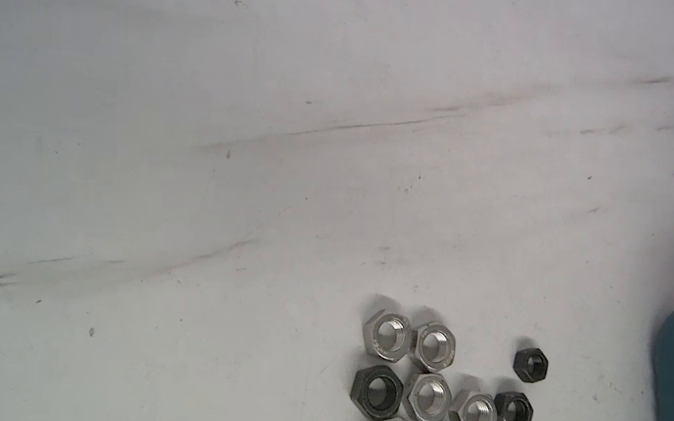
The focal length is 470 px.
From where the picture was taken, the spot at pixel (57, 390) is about one hundred ninety-eight millimetres away.
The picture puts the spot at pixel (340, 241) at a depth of two hundred fifty-four millimetres.
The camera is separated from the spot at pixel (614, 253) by three hundred fifteen millimetres.
